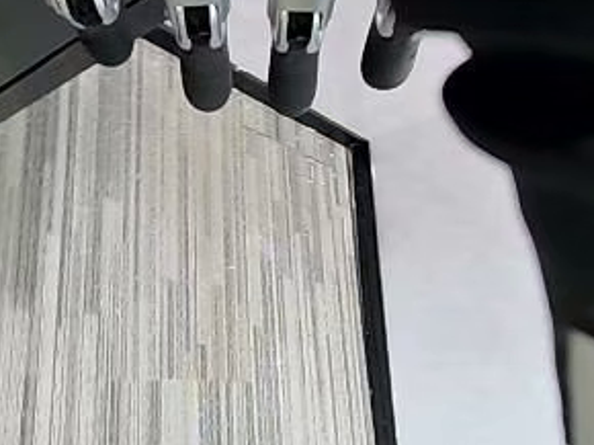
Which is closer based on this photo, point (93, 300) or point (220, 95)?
point (220, 95)

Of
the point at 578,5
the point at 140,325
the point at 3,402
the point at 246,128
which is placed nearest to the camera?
the point at 578,5

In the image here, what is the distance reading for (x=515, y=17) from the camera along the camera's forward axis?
0.06m

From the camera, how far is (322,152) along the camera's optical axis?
1388 millimetres

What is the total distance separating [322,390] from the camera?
1.19m

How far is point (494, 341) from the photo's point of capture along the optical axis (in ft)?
3.81

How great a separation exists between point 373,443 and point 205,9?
122.8cm

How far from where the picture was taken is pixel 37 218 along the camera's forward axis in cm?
79.7

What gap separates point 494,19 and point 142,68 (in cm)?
100.1

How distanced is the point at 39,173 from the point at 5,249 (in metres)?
0.11

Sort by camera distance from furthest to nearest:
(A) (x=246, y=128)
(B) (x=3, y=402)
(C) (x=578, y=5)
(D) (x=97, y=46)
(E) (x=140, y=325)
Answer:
(A) (x=246, y=128) > (E) (x=140, y=325) > (B) (x=3, y=402) > (D) (x=97, y=46) > (C) (x=578, y=5)

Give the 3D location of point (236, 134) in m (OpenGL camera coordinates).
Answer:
(-0.112, 0.161, -1.160)

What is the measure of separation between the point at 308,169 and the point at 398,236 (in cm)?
22.9

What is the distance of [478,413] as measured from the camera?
45.54 inches

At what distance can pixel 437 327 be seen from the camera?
4.023 ft

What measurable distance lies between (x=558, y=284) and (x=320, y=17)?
0.10 meters

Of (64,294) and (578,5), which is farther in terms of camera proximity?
(64,294)

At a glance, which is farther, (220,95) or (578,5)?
(220,95)

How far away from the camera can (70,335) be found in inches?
31.63

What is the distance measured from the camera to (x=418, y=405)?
1223 millimetres

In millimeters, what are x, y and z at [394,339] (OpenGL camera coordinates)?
(188, -228, -1274)

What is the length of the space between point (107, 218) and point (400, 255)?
24.77 inches

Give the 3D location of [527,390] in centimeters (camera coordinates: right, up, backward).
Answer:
(38.4, -28.1, -111.7)
